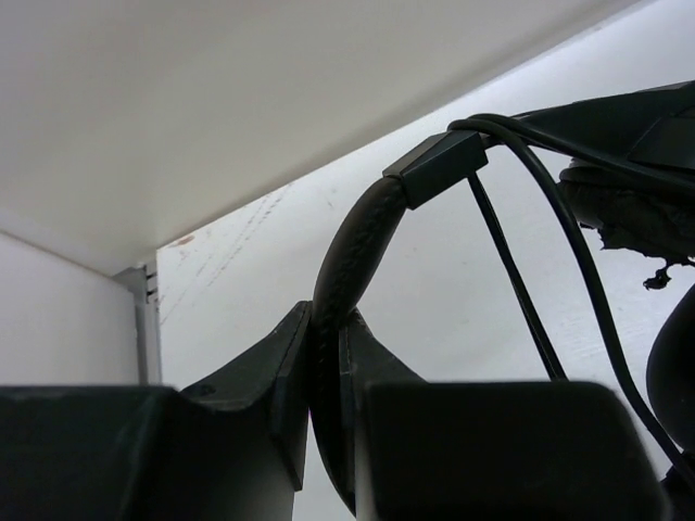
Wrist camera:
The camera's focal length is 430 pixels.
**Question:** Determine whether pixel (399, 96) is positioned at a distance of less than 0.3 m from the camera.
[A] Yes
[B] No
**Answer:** B

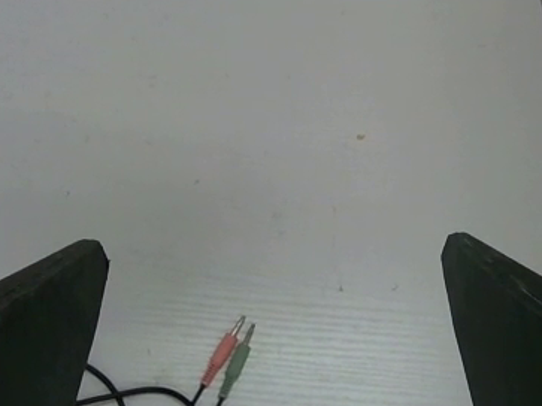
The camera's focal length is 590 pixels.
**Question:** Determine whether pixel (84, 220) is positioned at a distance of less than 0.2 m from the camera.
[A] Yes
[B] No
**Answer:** B

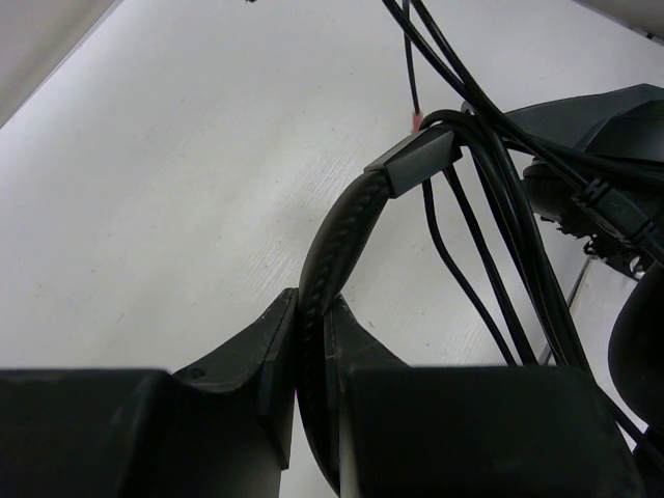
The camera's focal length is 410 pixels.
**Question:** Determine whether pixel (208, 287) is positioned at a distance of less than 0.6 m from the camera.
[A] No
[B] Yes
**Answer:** B

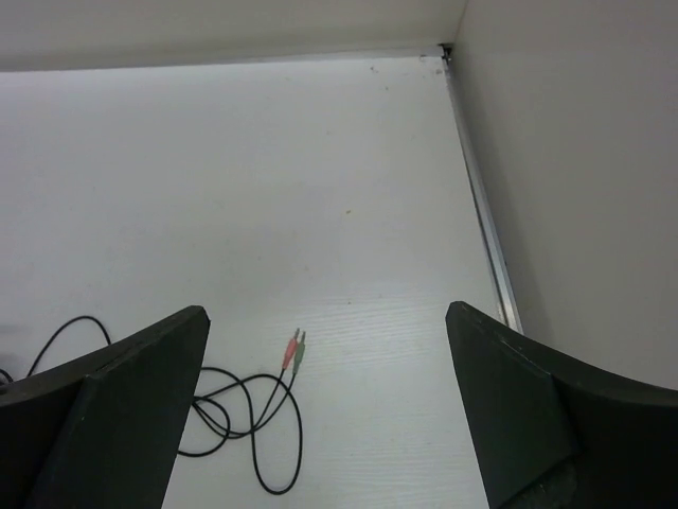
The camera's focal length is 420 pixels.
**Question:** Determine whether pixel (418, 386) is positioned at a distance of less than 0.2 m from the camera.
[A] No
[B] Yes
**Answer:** A

